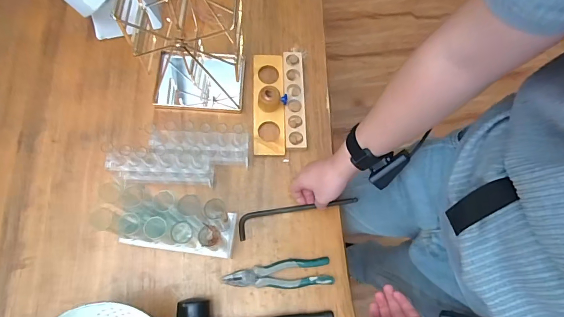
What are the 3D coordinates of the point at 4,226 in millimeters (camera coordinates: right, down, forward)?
(-505, 123, 657)

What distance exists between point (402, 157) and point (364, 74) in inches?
47.66

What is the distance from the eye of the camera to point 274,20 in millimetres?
840

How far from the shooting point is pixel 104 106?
2.460ft

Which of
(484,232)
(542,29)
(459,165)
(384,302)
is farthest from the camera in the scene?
(384,302)

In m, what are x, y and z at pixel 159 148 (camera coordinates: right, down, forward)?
(-0.214, -0.017, 0.630)

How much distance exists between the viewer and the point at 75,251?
2.181 ft

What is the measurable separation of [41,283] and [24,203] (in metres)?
0.151

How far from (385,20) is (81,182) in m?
1.619

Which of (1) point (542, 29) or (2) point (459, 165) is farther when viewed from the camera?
(2) point (459, 165)

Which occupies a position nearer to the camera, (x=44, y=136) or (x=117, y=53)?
(x=44, y=136)

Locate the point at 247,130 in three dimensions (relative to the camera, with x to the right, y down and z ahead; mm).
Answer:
(-70, -58, 737)

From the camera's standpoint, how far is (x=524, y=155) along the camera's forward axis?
13.05 inches

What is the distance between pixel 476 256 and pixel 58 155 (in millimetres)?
739

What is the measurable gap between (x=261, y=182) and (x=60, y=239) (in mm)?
387

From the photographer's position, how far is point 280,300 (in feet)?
2.177

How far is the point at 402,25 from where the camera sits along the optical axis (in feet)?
5.965

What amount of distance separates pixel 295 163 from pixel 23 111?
1.853ft

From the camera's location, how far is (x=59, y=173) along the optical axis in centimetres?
70.7

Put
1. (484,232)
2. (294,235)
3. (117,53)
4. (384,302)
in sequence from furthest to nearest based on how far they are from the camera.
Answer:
1. (117,53)
2. (294,235)
3. (384,302)
4. (484,232)

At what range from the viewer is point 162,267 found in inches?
26.23

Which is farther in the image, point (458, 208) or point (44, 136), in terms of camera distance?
point (44, 136)

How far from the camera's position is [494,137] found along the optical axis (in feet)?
1.379
